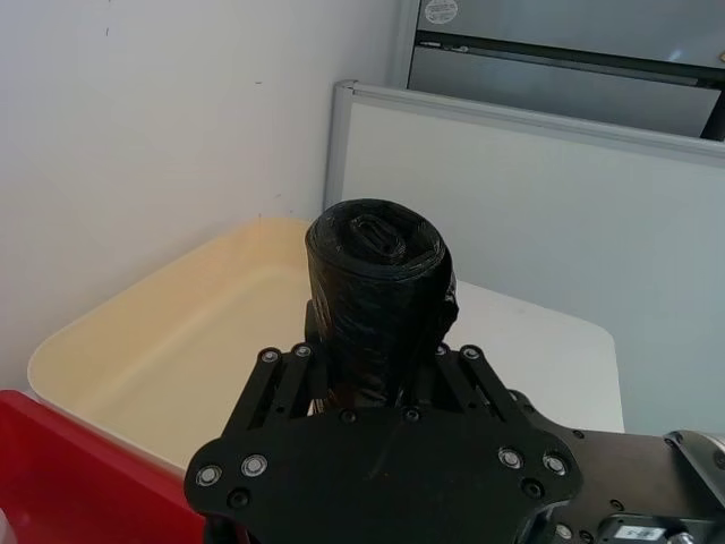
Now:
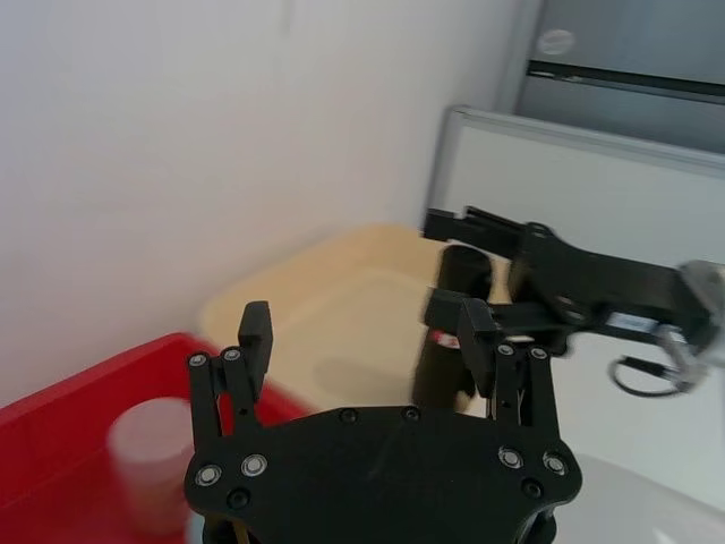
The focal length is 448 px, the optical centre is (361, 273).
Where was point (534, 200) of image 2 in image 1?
[432, 176]
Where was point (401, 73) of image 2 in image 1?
[279, 46]
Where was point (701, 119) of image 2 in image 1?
[580, 87]
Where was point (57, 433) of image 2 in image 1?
out of view
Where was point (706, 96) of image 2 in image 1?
[583, 65]
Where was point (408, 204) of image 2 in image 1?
[305, 189]
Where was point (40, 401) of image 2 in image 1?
out of view
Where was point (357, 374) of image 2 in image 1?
hidden
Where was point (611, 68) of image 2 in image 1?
[496, 38]
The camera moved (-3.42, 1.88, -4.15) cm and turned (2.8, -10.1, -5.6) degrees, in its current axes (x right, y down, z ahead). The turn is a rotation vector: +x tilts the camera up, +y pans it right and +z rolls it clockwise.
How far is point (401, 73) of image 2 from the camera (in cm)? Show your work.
Match in image 1: (279, 46)
Lens distortion: small
With the camera's turn undone = (279, 46) rotated by (-2.8, 10.1, 5.6) degrees = (380, 73)
Disparity in x = 380 - 401 = -21 px
Pixels from centre = 380 - 361 = 19 px
Depth = (focal length × move right - pixels from centre × move ahead) / disparity = (448 × (-3.42) - 19 × (-4.15)) / (-21) = (-1532.16 - (-78.85)) / (-21) = -1453.31 / (-21) = 69.2 cm
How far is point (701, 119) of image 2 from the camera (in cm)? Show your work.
Match in image 1: (580, 87)
Lens distortion: small
With the camera's turn undone = (580, 87) rotated by (-2.8, 10.1, 5.6) degrees = (701, 121)
Disparity in y = 121 - 119 = 2 px, too small to triangulate
Estimated depth ≈ 84.1 cm
